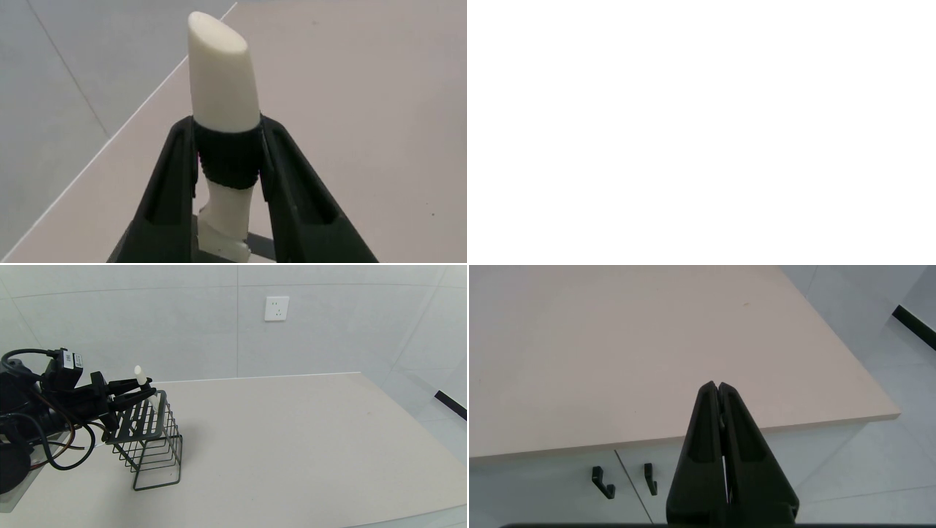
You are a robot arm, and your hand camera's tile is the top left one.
Checking: how far is the spot at pixel (x=380, y=111) from my camera right now?
57 centimeters.
Guess how far the spot at pixel (x=441, y=195) is from the lens.
42 centimeters.
Estimate depth: the spot at pixel (x=8, y=104).
43 centimeters.
Can you tell me whether the spot at pixel (x=458, y=80) or the spot at pixel (x=62, y=149) is closer to the camera?
The spot at pixel (x=62, y=149).
When you look at this picture and think about how far things are from the camera, which would you say is nearer, the spot at pixel (x=277, y=104) or the spot at pixel (x=36, y=167)?
The spot at pixel (x=36, y=167).
Please compute the straight-line distance between the spot at pixel (x=8, y=104) and the spot at pixel (x=62, y=149).
11 centimeters.
